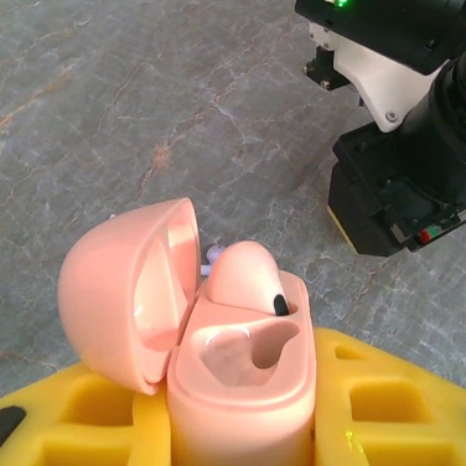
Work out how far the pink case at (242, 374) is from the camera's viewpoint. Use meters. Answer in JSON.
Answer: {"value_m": 0.069}
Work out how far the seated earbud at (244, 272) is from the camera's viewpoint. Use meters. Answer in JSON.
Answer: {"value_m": 0.081}
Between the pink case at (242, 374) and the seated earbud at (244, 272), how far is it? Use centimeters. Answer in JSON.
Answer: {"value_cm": 1.7}
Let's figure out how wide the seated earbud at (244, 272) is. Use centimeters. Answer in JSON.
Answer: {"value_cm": 1.2}
